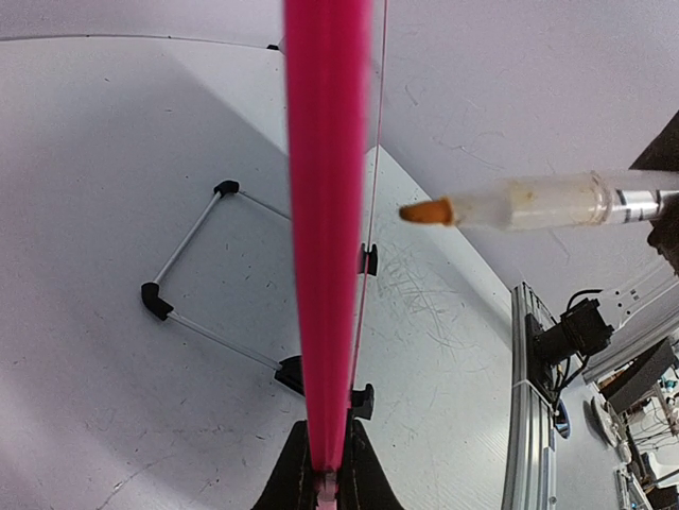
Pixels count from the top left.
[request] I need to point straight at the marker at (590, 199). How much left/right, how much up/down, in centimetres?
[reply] right 4.7cm; up 7.2cm
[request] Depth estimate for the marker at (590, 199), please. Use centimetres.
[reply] 5.4cm
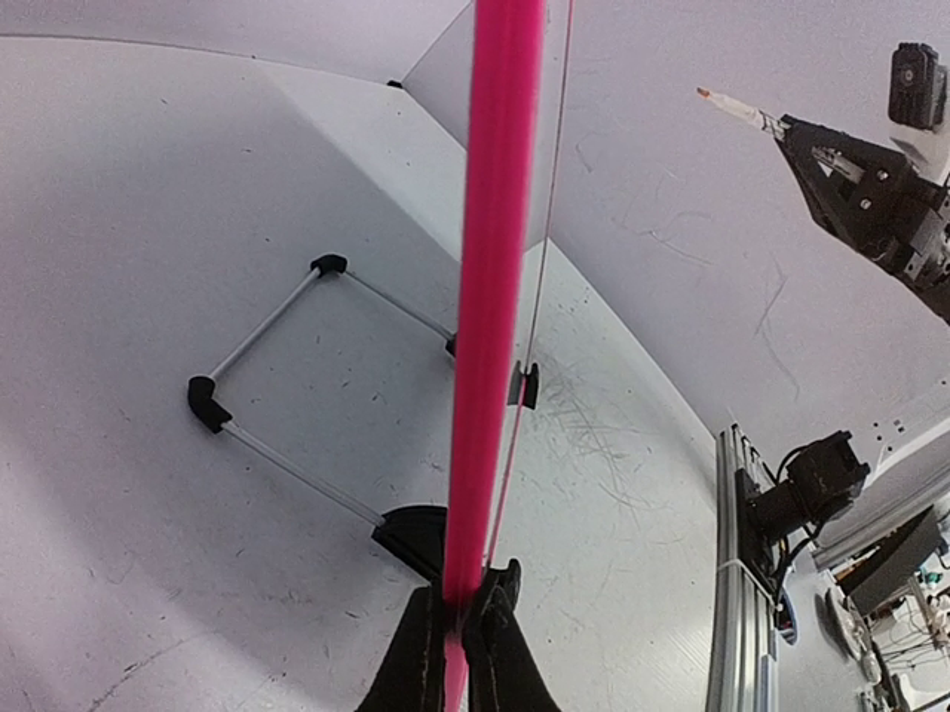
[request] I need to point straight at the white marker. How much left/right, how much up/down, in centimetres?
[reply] right 14.7cm; up 10.7cm
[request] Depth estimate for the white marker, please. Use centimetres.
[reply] 22.7cm
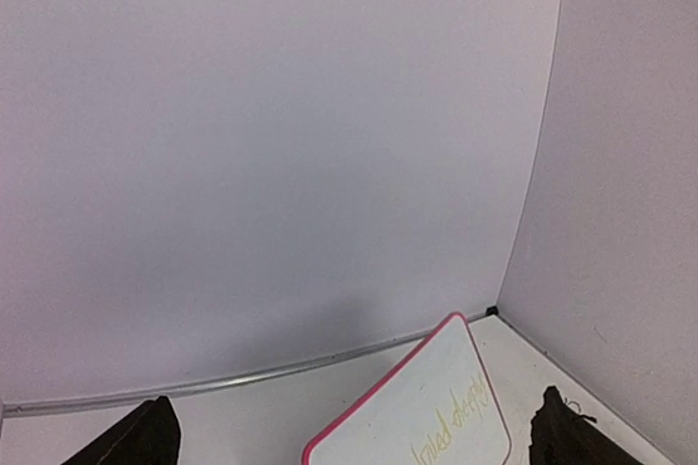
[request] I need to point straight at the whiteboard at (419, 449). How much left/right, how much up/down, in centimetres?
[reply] right 7.5cm; down 37.3cm
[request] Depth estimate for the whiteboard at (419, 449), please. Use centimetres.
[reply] 46.1cm
